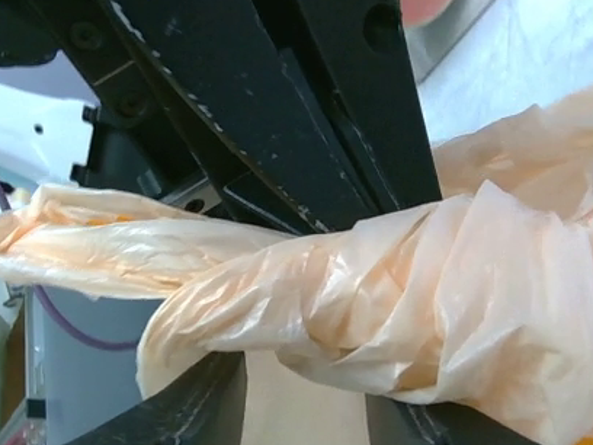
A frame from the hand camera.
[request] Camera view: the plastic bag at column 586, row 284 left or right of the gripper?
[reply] right
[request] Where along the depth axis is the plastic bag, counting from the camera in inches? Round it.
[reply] 4
